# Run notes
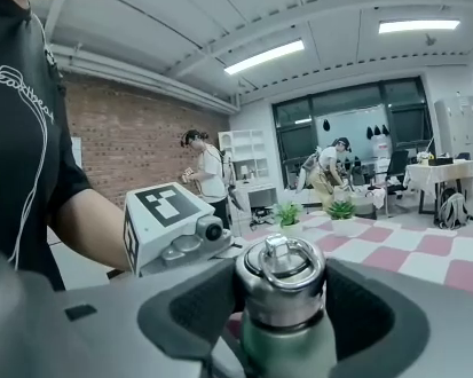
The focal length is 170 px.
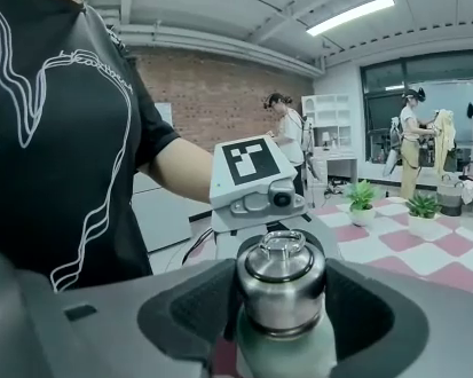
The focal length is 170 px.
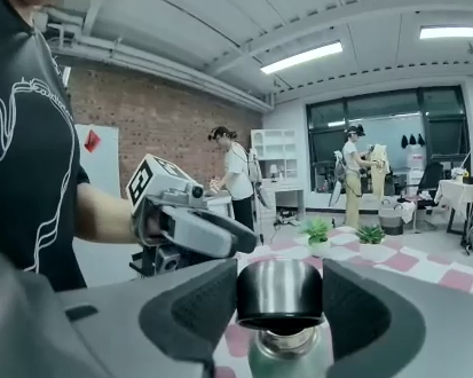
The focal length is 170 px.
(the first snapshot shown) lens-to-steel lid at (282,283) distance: 0.08m
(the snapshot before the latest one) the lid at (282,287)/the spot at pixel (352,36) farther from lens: the spot at pixel (352,36)
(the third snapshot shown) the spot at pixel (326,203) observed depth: 3.42m
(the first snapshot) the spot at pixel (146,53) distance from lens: 2.03m
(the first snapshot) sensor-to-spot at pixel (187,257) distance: 0.15m
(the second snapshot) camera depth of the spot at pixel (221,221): 0.17m
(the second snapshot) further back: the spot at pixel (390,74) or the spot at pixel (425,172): the spot at pixel (390,74)
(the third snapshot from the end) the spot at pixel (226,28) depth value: 1.75m
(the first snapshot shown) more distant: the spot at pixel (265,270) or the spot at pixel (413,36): the spot at pixel (413,36)
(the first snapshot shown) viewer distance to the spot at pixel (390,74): 2.08m
